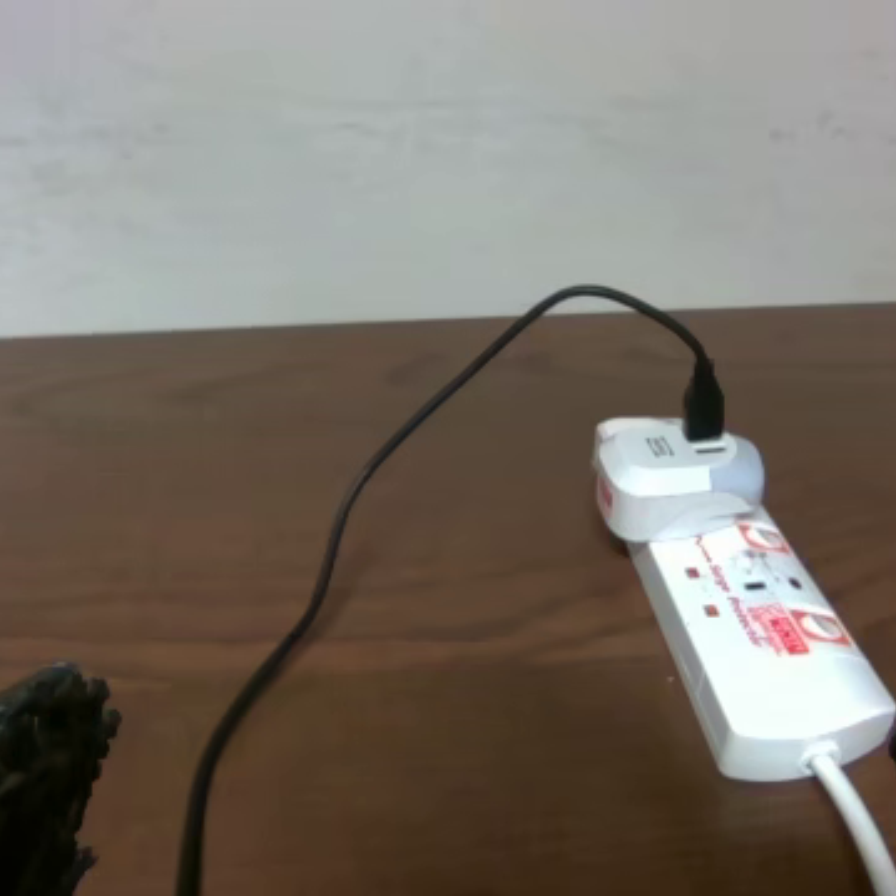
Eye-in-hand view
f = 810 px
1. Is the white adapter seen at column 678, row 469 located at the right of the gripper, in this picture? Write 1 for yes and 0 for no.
1
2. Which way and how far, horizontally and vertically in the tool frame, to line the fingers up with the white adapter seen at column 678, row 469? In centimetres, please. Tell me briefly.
Move 8.2 centimetres to the right and 8.2 centimetres down.
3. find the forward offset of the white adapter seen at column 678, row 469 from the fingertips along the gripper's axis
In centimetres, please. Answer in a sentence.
The along-axis distance from the fingertips to the white adapter seen at column 678, row 469 works out to 23.7 centimetres.
